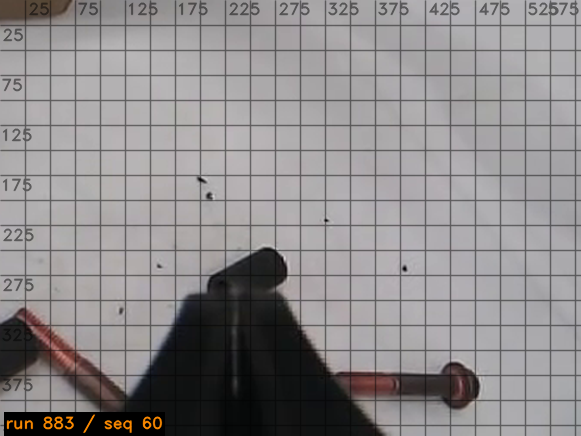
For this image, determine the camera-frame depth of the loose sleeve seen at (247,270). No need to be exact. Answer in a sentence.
The loose sleeve seen at (247,270) is at a depth of 357mm.
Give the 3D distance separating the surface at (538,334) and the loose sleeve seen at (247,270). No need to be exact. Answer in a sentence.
The surface at (538,334) and the loose sleeve seen at (247,270) are 189mm apart.
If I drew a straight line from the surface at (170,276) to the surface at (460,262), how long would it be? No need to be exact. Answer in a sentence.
The 3D distance between the surface at (170,276) and the surface at (460,262) comes to 180mm.
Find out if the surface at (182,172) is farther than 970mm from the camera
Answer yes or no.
no
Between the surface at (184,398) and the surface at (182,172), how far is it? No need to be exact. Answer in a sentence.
A string stretched from the surface at (182,172) to the surface at (184,398) would measure 304mm.
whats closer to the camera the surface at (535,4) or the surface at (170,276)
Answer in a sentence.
Between the surface at (535,4) and the surface at (170,276), the lens is nearest to the surface at (170,276).
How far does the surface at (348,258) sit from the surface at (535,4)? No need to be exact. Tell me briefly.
Straight-line distance, the surface at (535,4) to the surface at (348,258): 393mm.
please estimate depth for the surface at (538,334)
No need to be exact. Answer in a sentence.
From the look of it, the surface at (538,334) is 470mm from the camera.
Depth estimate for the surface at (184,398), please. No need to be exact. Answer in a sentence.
The z-distance from the camera to the surface at (184,398) is 88mm.
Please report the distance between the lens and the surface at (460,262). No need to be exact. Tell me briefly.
The surface at (460,262) sits 467mm from the camera.
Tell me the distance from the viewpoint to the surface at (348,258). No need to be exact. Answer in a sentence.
In this image, the depth of the surface at (348,258) is roughly 420mm.
